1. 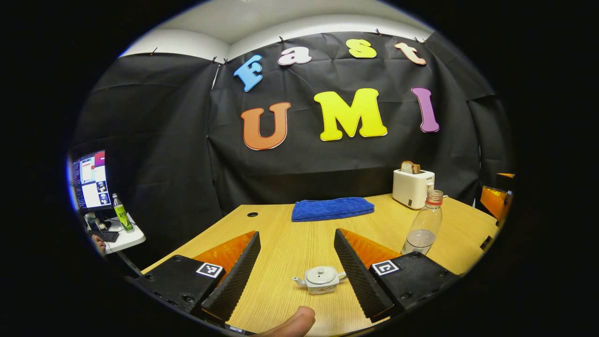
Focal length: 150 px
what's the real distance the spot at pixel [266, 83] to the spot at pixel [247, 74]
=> Estimated: 21.6 centimetres.
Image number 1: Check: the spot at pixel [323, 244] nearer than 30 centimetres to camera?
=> no
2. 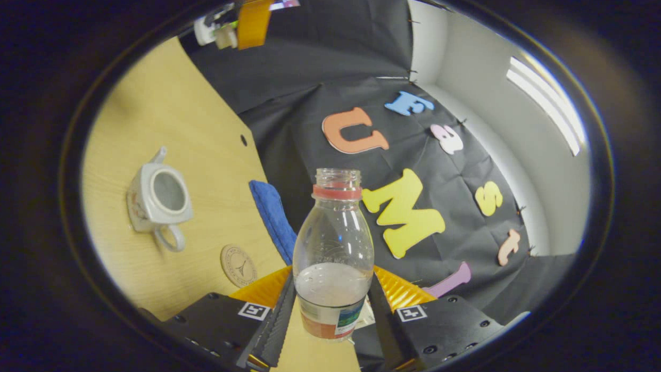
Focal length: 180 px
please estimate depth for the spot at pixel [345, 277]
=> The camera is 9.8 centimetres from the spot at pixel [345, 277].
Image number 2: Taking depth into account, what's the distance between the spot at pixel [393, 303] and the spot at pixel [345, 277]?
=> About 3.8 centimetres apart.
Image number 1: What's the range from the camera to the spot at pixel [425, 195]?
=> It's roughly 41.6 centimetres from the lens.
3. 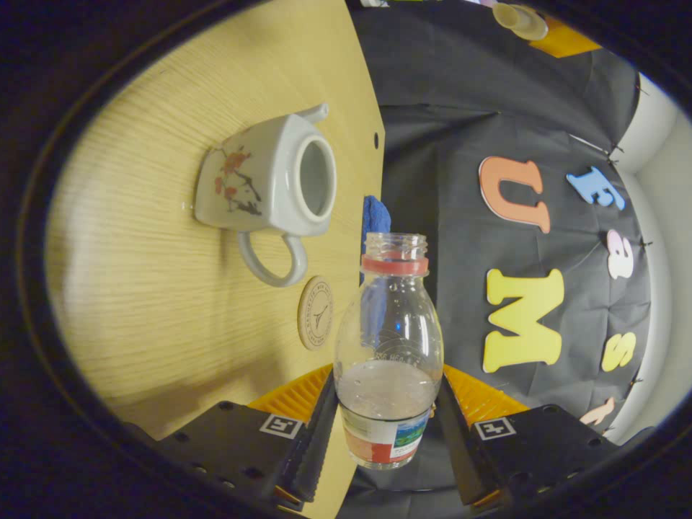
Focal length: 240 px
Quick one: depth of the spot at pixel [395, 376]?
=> 9.1 centimetres, roughly.
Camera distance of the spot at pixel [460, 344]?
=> Somewhere near 56.8 centimetres.
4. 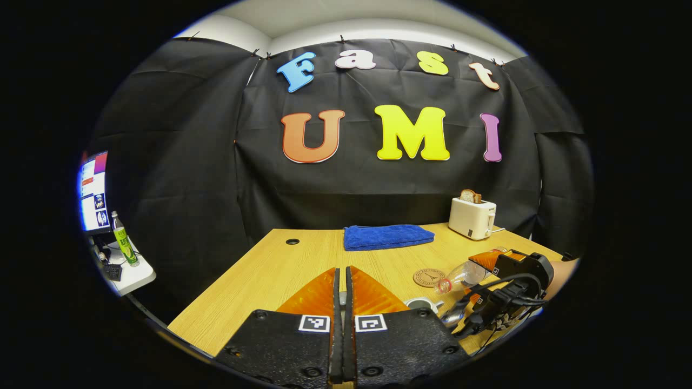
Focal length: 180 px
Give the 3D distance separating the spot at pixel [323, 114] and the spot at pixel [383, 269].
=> Estimated: 79.1 centimetres.
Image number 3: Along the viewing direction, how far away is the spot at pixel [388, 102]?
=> Depth: 75.8 centimetres.
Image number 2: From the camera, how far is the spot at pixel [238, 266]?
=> Around 24.5 centimetres.
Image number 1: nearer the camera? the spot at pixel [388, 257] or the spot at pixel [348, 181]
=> It looks like the spot at pixel [388, 257] is nearer.
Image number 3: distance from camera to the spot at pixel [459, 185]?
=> The camera is 68.2 centimetres from the spot at pixel [459, 185].
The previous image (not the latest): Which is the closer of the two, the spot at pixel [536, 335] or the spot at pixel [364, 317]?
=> The spot at pixel [364, 317] is nearer the lens.
